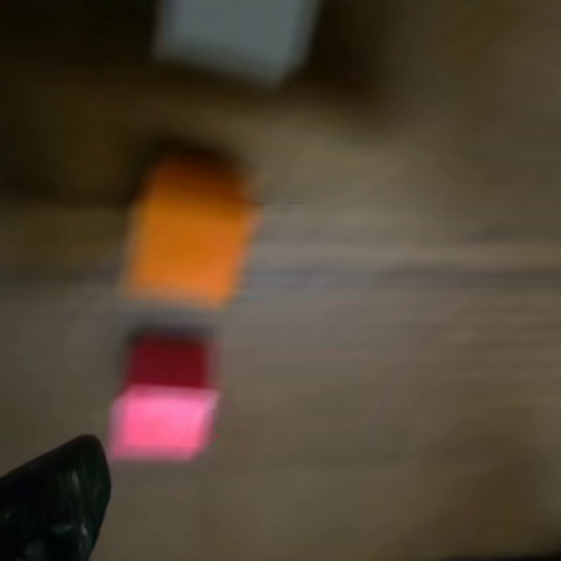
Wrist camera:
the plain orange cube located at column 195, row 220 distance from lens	0.119 metres
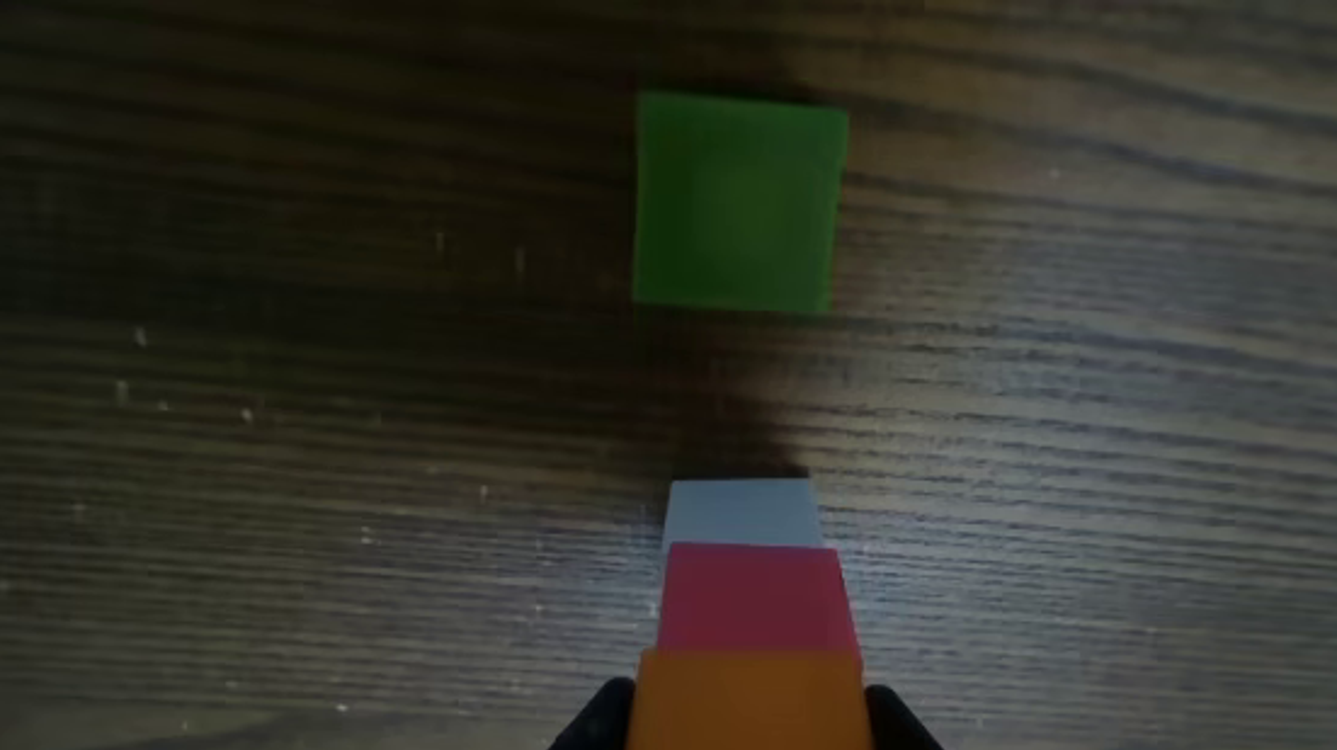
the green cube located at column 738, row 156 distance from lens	0.098 metres
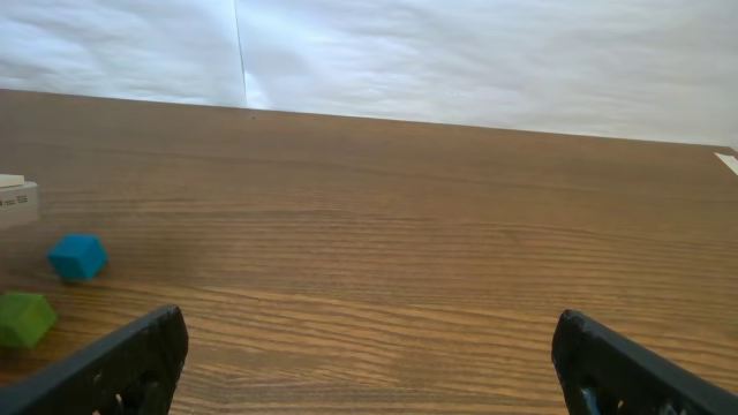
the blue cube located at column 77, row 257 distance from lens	0.306 metres
